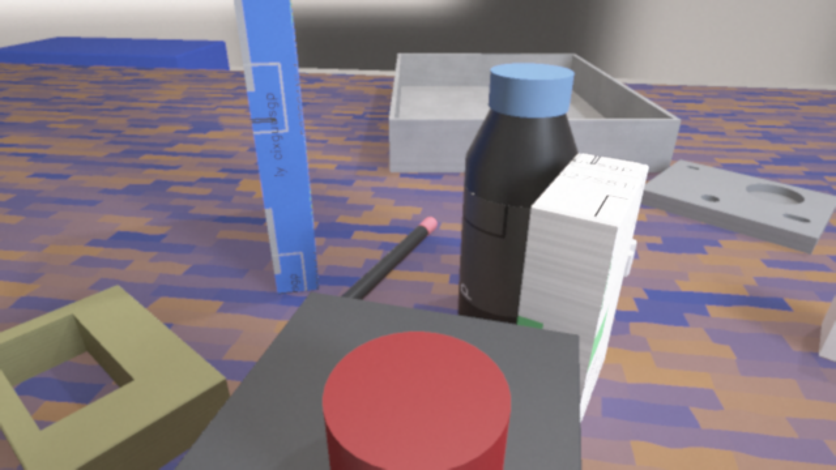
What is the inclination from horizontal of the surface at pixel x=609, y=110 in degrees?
89
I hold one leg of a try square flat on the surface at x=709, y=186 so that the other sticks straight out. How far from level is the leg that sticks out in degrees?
90
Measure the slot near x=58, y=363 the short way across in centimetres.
3
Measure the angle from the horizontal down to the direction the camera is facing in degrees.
29
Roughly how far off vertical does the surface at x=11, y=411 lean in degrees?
90
